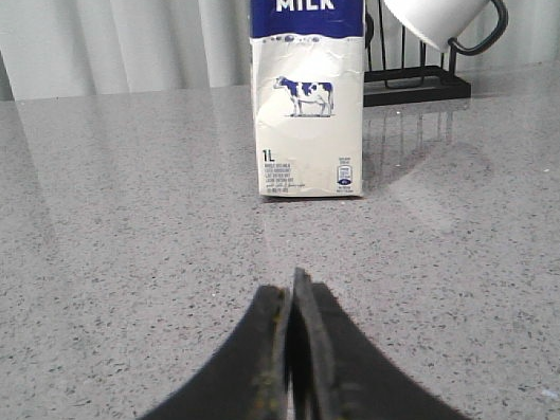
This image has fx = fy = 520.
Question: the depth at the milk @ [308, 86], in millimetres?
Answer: ~330 millimetres

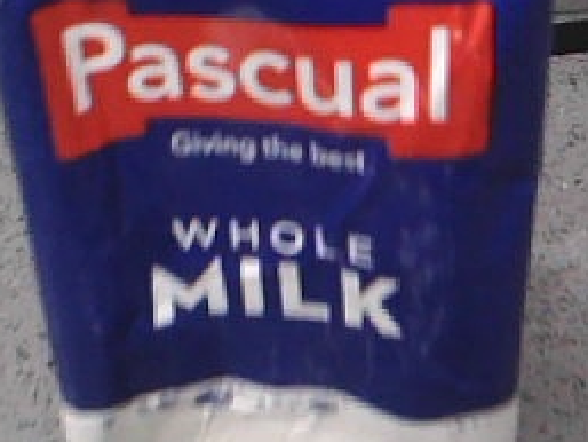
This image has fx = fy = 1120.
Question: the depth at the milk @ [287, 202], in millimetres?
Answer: ~147 millimetres

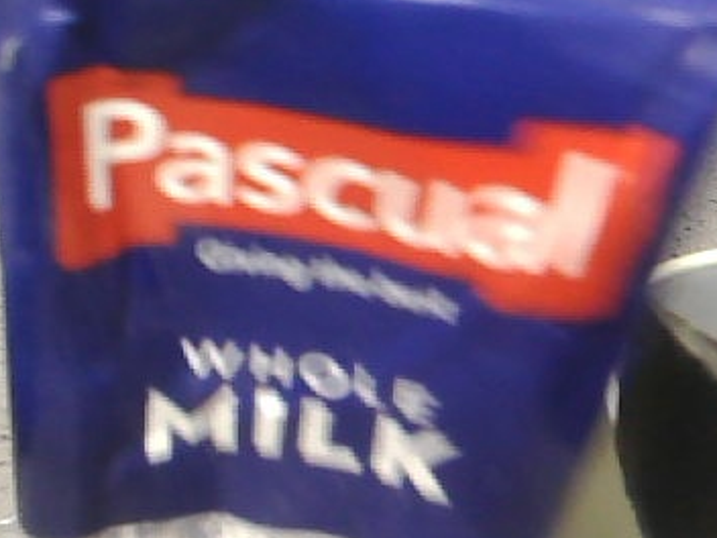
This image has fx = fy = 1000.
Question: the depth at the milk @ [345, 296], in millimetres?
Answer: ~100 millimetres

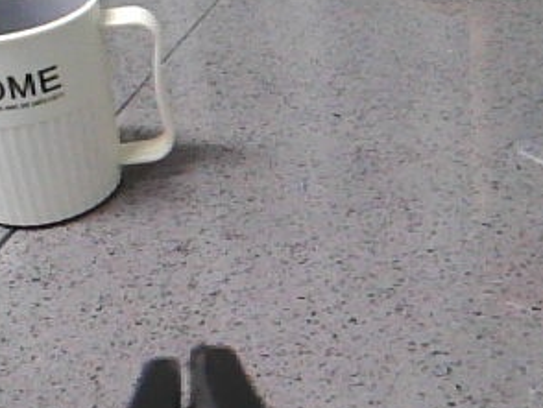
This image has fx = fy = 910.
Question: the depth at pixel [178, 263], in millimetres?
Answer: ~386 millimetres

